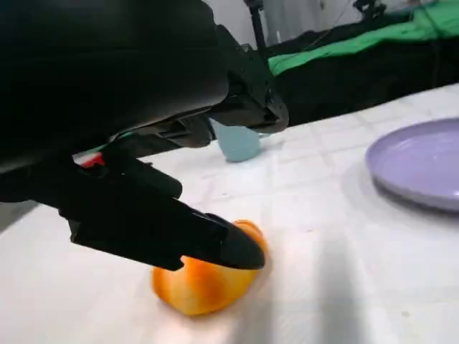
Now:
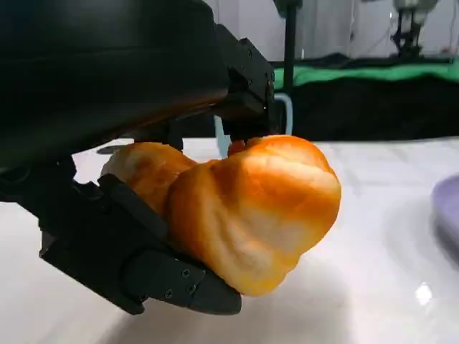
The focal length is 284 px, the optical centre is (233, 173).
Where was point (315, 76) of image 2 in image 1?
[290, 63]
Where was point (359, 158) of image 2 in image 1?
[331, 131]
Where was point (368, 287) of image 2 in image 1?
[326, 221]
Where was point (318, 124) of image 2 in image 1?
[299, 105]
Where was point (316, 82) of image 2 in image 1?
[290, 69]
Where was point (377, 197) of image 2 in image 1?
[340, 161]
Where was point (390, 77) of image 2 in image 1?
[353, 50]
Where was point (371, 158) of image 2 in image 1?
[341, 128]
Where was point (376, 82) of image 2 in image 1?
[341, 58]
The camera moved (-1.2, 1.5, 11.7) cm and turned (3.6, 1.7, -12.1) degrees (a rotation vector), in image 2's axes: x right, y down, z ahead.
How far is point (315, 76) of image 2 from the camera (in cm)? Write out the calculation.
Same point in image 1: (290, 63)
Lens distortion: small
Corrected for the turn = (290, 63) rotated by (-3.6, -1.7, 12.1) degrees = (300, 97)
Disparity in y = 97 − 76 = 21 px
Pixels from centre = 97 − 173 = -76 px
Depth = (focal length × move down − pixels from centre × move ahead) ÷ disparity = (284 × 1.5 − (-76) × 11.7) ÷ 21 = (426 − (-889.2)) ÷ 21 = 1315.2 ÷ 21 = 62.6 cm
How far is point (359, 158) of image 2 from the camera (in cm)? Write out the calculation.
Same point in image 1: (331, 131)
Lens distortion: small
Corrected for the turn = (331, 131) rotated by (-3.6, -1.7, 12.1) degrees = (326, 169)
Disparity in x = 326 − 359 = -33 px
Pixels from centre = 326 − 233 = 93 px
Depth = (focal length × move right − pixels from centre × move ahead) ÷ disparity = (284 × (-1.2) − 93 × 11.7) ÷ (-33) = (-340.8 − 1088.1) ÷ (-33) = -1428.9 ÷ (-33) = 43.3 cm
